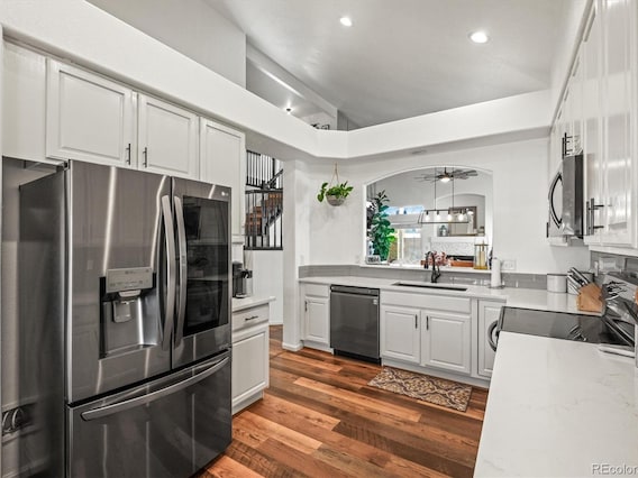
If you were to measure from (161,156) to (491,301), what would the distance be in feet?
10.0

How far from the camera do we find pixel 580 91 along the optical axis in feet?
6.15

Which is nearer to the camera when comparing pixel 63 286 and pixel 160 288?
pixel 63 286

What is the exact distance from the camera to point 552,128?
321 cm

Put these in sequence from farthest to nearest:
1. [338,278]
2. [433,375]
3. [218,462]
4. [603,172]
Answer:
[338,278], [433,375], [218,462], [603,172]

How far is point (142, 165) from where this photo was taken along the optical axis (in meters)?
2.21

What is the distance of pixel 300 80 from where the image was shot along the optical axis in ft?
15.5

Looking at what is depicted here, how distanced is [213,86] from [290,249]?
218cm

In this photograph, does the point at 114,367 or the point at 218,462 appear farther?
the point at 218,462

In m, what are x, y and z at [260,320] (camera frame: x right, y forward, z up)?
(-0.51, 2.89, -0.69)

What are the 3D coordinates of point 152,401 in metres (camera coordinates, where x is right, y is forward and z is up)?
(-0.84, 1.69, -0.82)

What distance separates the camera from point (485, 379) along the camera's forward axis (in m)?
3.30

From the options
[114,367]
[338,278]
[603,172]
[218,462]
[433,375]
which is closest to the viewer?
[603,172]

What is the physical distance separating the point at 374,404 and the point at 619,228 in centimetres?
238

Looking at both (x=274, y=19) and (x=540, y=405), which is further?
(x=274, y=19)

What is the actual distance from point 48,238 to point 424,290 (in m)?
3.18

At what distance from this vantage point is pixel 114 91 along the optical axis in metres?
2.06

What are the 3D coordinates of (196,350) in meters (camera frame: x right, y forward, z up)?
(-0.72, 1.96, -0.65)

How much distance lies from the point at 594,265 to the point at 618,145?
235 cm

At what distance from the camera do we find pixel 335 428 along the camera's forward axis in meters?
2.57

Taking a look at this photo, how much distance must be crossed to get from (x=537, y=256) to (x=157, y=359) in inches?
140

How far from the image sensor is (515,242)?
3.65 m

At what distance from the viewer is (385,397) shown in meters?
3.08
